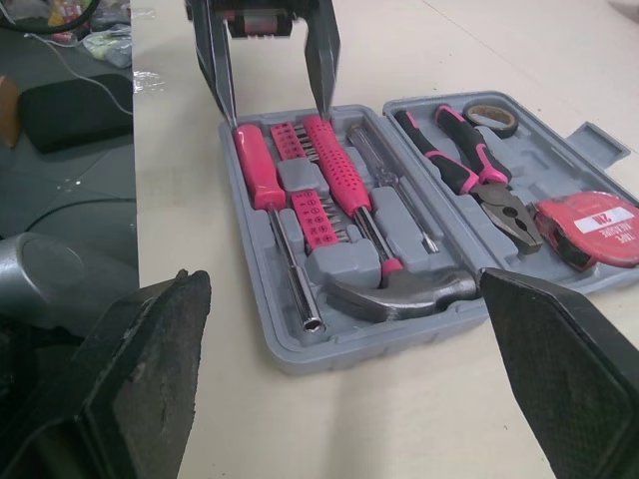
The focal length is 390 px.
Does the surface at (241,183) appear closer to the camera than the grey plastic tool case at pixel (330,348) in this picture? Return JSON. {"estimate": false}
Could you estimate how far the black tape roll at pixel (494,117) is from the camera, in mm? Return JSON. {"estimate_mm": 332}
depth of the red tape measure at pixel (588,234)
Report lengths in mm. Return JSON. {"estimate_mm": 220}
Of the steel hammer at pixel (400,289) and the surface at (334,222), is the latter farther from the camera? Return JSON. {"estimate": true}
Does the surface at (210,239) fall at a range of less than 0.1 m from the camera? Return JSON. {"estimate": false}
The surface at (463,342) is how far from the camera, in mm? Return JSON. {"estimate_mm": 192}
